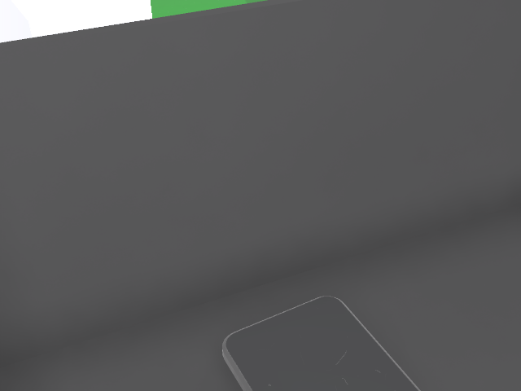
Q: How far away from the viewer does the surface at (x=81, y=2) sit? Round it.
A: About 54 in
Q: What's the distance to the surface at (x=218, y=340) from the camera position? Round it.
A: About 13 in
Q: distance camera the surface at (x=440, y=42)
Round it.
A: About 13 in
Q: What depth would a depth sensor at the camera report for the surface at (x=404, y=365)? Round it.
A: About 13 in
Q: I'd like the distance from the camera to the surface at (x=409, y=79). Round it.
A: About 13 in
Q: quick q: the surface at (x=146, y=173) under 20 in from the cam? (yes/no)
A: Yes
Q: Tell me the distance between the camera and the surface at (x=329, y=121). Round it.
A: About 13 in
